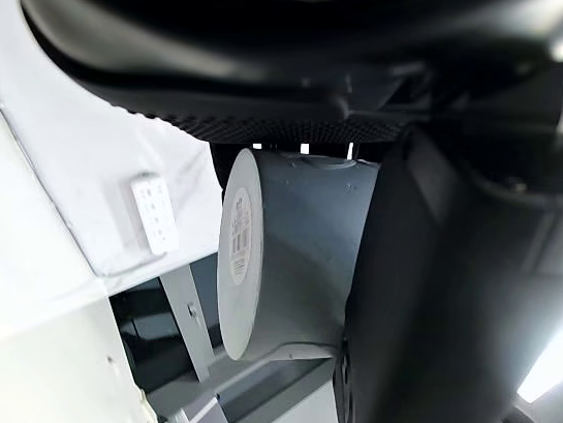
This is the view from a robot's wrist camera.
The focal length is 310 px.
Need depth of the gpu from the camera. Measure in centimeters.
not in this picture
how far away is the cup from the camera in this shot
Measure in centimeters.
7.8 centimeters
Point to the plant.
plant not found
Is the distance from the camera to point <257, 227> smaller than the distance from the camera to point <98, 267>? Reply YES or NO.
YES
